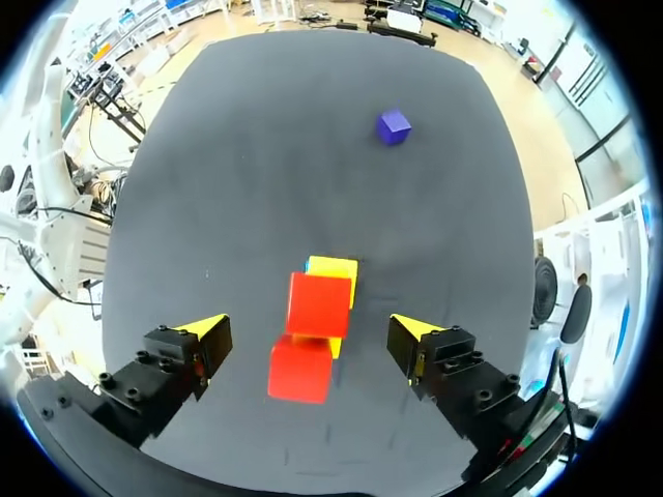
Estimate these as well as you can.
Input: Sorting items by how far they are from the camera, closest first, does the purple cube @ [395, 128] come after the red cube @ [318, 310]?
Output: yes
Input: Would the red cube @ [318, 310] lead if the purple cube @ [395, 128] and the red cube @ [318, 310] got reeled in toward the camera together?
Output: yes
